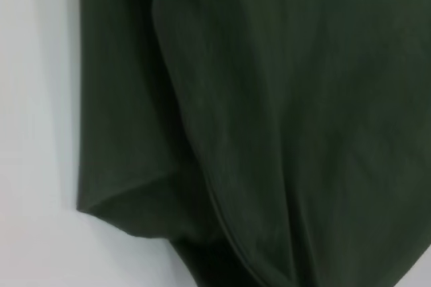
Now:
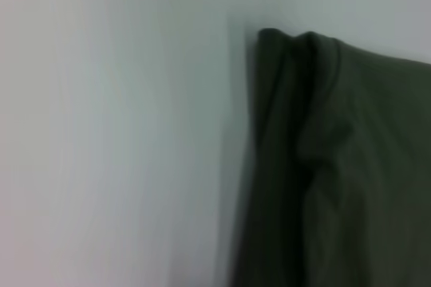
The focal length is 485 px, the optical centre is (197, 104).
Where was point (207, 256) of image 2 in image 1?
[42, 97]
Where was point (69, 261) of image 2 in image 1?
out of view
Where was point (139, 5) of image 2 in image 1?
out of view
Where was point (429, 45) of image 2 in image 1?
out of view
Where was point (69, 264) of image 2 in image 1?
out of view
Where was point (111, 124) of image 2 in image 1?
out of view
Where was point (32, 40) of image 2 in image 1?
out of view
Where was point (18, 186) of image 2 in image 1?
out of view
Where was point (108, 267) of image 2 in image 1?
out of view
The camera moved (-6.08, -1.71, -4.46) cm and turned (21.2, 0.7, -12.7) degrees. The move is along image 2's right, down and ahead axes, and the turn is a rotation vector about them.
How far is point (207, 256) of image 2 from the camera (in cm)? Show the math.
In image 1: (42, 97)
Lens distortion: small
Without the rotation = (42, 97) rotated by (-21.2, -0.7, 12.7) degrees = (12, 245)
Shift in x = 12 - 207 = -195 px
Pixels from centre = 12 - 197 = -185 px
Depth = (focal length · move right - pixels from centre · move ahead) / shift = (485 · (-6.08) - (-185) · (-4.46)) / (-195) = (-2948.8 - 825.1) / (-195) = -3773.9 / (-195) = 19.4 cm
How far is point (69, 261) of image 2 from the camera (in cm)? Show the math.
In image 1: out of view, so can't triangulate
Depth by eye ≈ 16.4 cm
